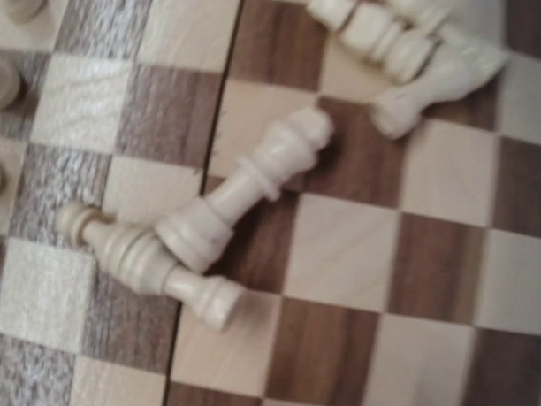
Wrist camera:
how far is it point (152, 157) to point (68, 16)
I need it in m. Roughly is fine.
0.06 m
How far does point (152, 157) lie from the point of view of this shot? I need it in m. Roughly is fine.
0.13 m
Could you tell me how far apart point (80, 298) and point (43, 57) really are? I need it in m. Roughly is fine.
0.08 m
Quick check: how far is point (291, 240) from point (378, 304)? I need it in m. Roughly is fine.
0.03 m
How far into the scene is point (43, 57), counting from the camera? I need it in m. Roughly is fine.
0.14 m
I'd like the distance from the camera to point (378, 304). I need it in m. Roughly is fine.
0.13 m
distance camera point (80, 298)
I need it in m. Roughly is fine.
0.13 m
